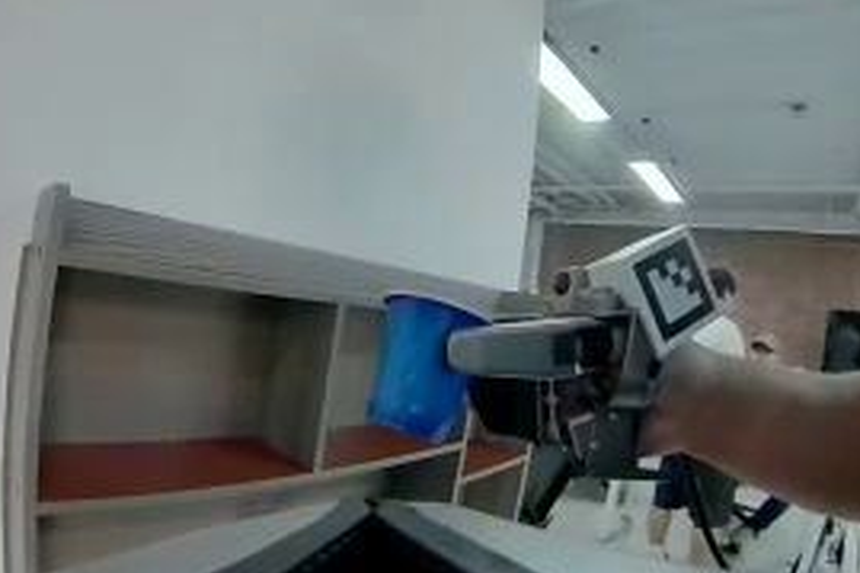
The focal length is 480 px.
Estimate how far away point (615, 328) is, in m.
0.268
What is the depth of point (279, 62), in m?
0.624
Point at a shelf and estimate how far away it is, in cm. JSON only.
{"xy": [174, 388], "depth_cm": 55.6}
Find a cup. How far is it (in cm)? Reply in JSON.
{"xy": [420, 363], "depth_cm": 26.9}
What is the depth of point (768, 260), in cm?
423.5
